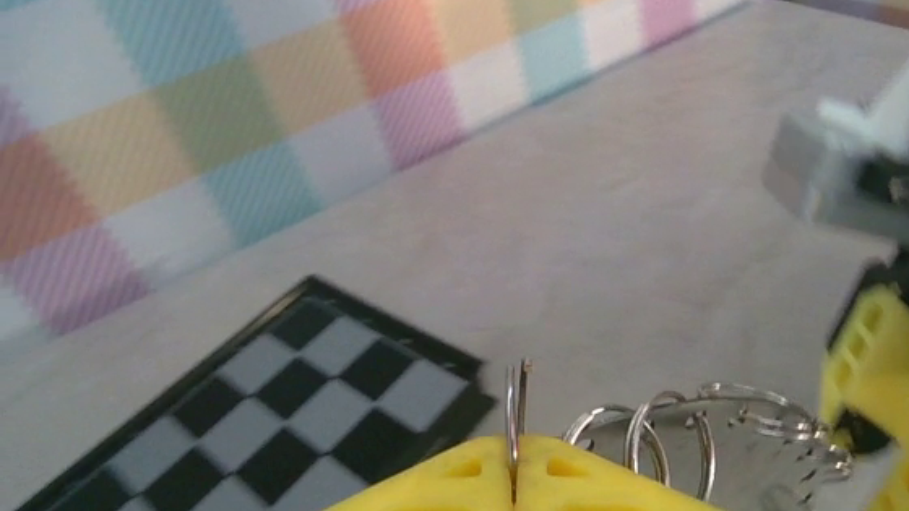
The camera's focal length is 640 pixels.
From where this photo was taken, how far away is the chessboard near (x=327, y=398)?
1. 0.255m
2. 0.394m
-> 2.
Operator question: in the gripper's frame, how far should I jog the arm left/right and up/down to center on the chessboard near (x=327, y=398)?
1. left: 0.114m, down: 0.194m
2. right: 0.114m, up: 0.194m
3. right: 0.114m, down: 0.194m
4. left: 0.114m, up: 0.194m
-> 1.
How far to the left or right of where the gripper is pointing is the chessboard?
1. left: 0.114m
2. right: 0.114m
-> 1.
